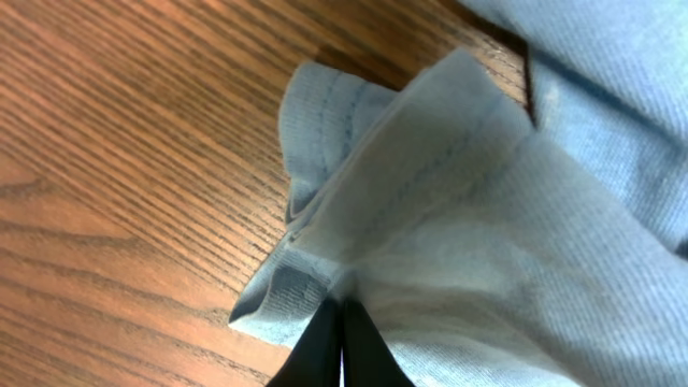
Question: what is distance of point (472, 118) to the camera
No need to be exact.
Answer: roughly 7 cm

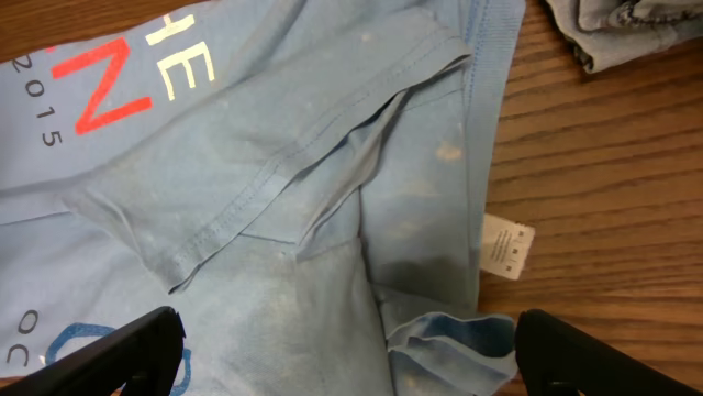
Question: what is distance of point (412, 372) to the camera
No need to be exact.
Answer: roughly 15 cm

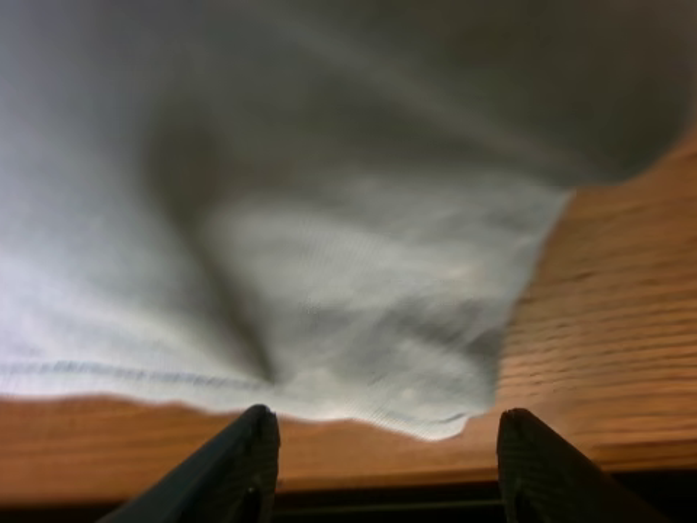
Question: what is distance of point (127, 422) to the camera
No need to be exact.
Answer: roughly 14 cm

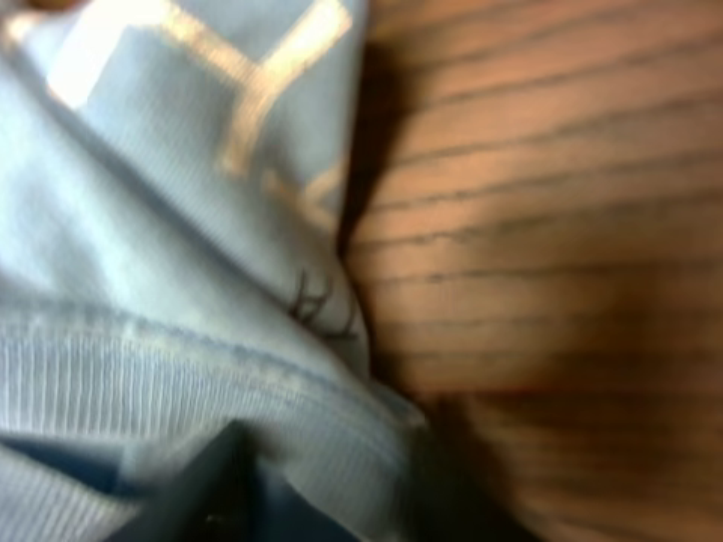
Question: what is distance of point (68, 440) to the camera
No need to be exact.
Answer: roughly 8 cm

